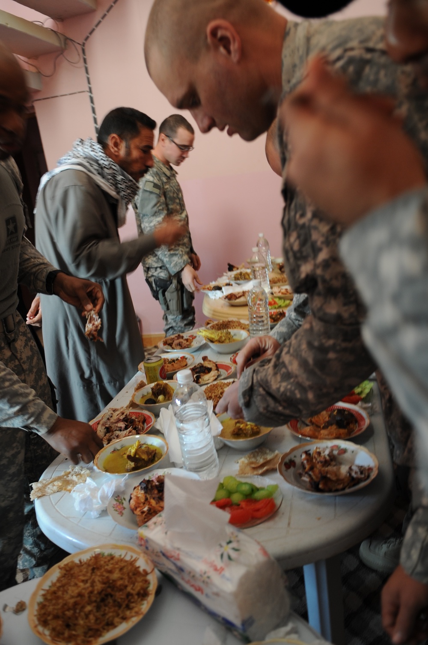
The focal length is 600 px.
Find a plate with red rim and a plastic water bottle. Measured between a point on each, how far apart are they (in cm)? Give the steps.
Plate with red rim: pixel (343, 457), depth: about 124.8 cm
Plastic water bottle: pixel (194, 428), depth: about 132.2 cm
Offset across the image: about 31.7 cm
Depth offset = 132.2 - 124.8 = 7.4 cm
Total distance = sqrt(offset across the image^2 + depth offset^2) = sqrt(31.7^2 + 7.4^2) = 32.6 cm
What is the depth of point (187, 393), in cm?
143.1
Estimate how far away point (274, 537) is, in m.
1.08
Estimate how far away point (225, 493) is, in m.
1.18
